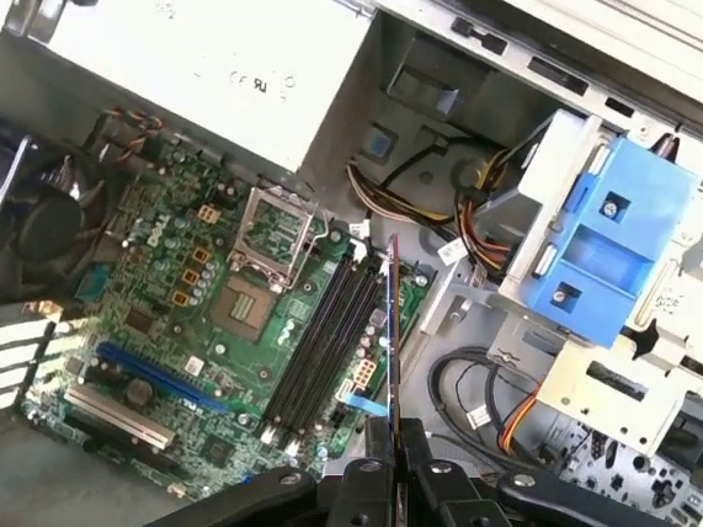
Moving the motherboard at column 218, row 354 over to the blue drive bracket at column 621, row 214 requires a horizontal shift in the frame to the right.
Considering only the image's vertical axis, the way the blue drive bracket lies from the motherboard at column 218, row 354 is up.
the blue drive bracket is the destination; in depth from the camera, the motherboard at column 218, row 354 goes closer
